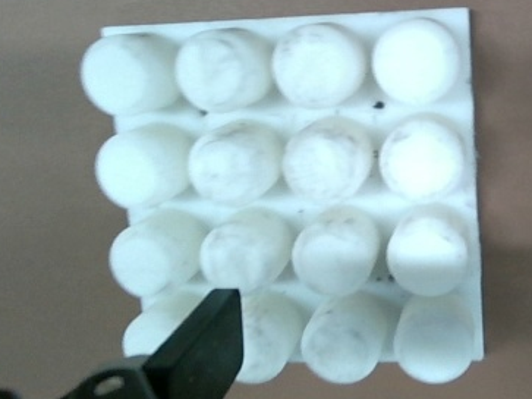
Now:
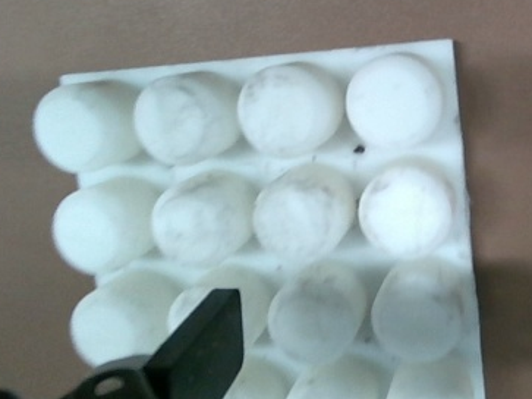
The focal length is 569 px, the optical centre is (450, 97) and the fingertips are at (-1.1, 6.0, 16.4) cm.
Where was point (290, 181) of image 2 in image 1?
[319, 129]
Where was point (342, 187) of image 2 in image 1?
[364, 137]
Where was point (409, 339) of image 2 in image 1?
[419, 276]
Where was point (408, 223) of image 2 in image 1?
[424, 170]
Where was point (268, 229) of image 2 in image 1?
[297, 172]
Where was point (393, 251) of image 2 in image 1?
[409, 196]
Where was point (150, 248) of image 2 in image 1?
[186, 187]
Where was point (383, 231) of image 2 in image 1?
[401, 177]
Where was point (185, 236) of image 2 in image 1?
[220, 177]
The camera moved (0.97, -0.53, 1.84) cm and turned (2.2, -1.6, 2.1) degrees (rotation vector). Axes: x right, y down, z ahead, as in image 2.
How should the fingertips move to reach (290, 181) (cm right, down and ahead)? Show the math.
Match in image 1: (319, 129)
Lens distortion: small
With the camera's turn undone = (319, 129) rotated by (-2.2, 1.6, -2.1) degrees = (337, 155)
Parallax in x = 337 - 290 = 47 px
Pixels from centre = 337 - 450 = -113 px
Depth = (focal length * move right - pixels from centre * move ahead) / parallax = (569 * 0.97 - (-113) * 1.84) / 47 = (551.93 - (-207.92)) / 47 = 759.85 / 47 = 16.2 cm
Right of the camera = (x - centre x) * depth / focal length = (290 - 450) * 16.2 / 569 = -4.6 cm
Down from the camera = (y - centre y) * depth / focal length = (181 - 97) * 16.2 / 569 = 2.4 cm
From the fingertips = (right, down, depth) - fingertips = (-4.6, 2.4, 16.2) - (-1.1, 6.0, 16.4) = (-3.5, -3.6, -0.2) cm
Is that point where the fingertips would close? no
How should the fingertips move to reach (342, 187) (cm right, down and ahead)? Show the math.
Match in image 1: (364, 137)
Lens distortion: small
With the camera's turn undone = (364, 137) rotated by (-2.2, 1.6, -2.1) degrees = (382, 162)
Parallax in x = 382 - 342 = 40 px
Pixels from centre = 382 - 450 = -68 px
Depth = (focal length * move right - pixels from centre * move ahead) / parallax = (569 * 0.97 - (-68) * 1.84) / 40 = (551.93 - (-125.12)) / 40 = 677.05 / 40 = 16.9 cm
Right of the camera = (x - centre x) * depth / focal length = (342 - 450) * 16.9 / 569 = -3.2 cm
Down from the camera = (y - centre y) * depth / focal length = (187 - 97) * 16.9 / 569 = 2.7 cm
From the fingertips = (right, down, depth) - fingertips = (-3.2, 2.7, 16.9) - (-1.1, 6.0, 16.4) = (-2.1, -3.3, 0.5) cm
Is that point where the fingertips would close? no
